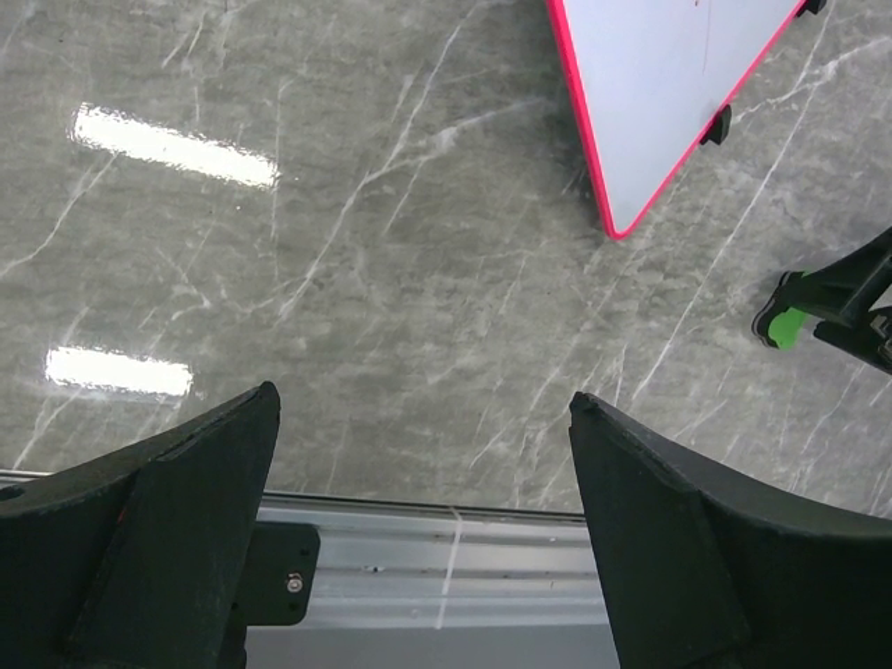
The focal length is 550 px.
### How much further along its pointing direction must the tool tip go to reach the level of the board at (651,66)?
24.9 centimetres.

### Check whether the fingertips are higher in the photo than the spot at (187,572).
Yes.

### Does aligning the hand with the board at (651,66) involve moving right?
Yes.

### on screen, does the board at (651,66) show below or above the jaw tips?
Above.

